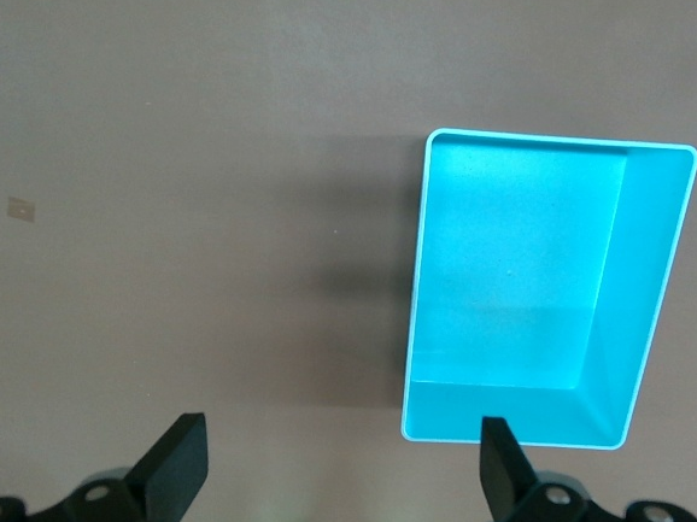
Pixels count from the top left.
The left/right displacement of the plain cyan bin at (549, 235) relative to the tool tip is 207 millimeters right.
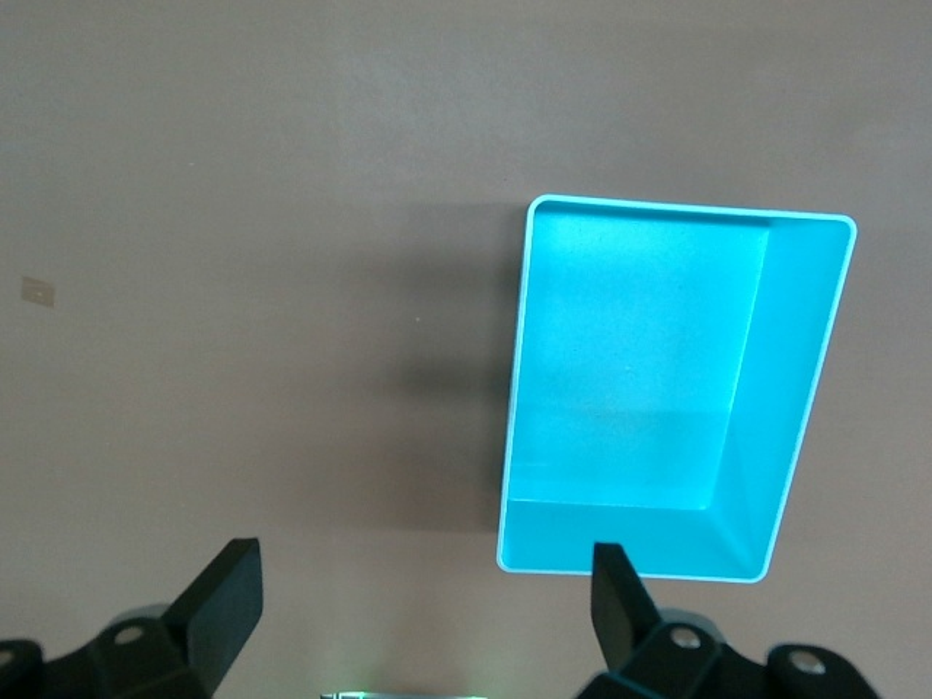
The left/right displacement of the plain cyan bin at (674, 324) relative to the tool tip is 207 millimeters right.
